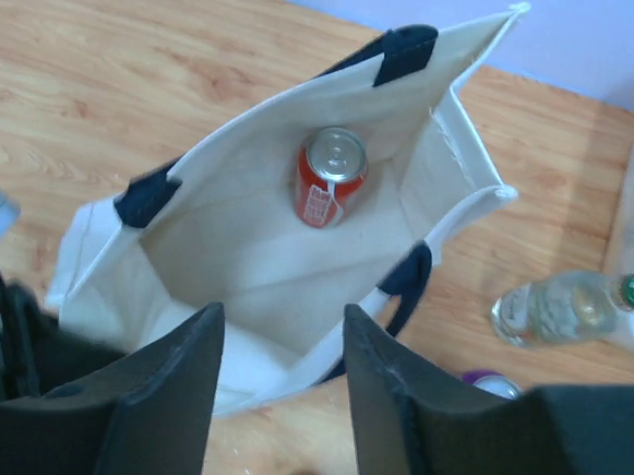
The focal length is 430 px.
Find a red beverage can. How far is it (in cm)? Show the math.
Location: (332, 163)
Opposite edges: (298, 162), (356, 191)
Size in the image = √((356 - 298)² + (191 - 162)²) = 65 px
Real size ≈ 5.8 cm
Depth = focal length × real size / size in the image = 430 × 5.8 / 65 = 38.4 cm
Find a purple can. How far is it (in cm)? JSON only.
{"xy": [490, 381], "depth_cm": 34.0}
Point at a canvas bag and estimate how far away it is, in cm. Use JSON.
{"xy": [206, 229], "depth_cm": 46.3}
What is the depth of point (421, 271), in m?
0.23
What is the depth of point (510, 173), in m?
0.52
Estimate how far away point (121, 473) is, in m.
0.07
